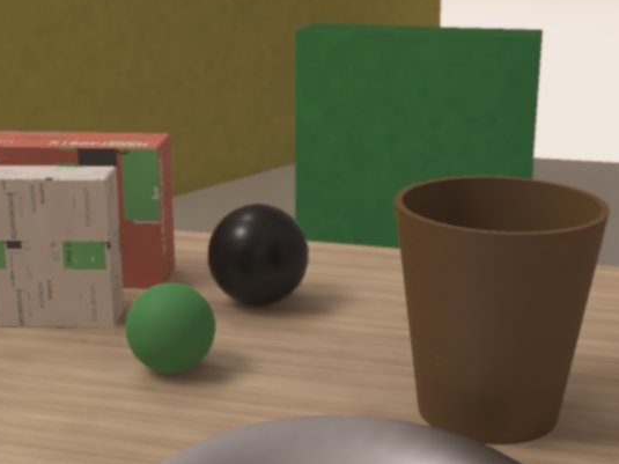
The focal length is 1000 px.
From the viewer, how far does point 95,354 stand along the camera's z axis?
0.50m

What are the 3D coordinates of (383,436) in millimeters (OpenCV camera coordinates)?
(29, 81, 397)

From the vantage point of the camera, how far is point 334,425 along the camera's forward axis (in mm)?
403

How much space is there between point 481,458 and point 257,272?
7.41 inches

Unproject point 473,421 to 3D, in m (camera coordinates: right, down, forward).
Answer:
(0.068, 0.078, 0.413)

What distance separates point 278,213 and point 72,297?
119mm

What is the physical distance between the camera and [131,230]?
1.885 feet

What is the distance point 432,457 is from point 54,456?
0.498ft

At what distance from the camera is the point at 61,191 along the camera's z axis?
1.661 feet

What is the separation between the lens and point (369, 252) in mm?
649

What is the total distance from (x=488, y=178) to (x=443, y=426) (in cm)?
11.3

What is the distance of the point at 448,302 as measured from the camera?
396mm

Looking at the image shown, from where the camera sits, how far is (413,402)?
45.1cm

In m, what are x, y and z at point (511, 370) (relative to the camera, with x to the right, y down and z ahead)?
(0.081, 0.055, 0.400)

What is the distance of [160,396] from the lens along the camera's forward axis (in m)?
0.46

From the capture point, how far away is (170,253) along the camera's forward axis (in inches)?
23.81
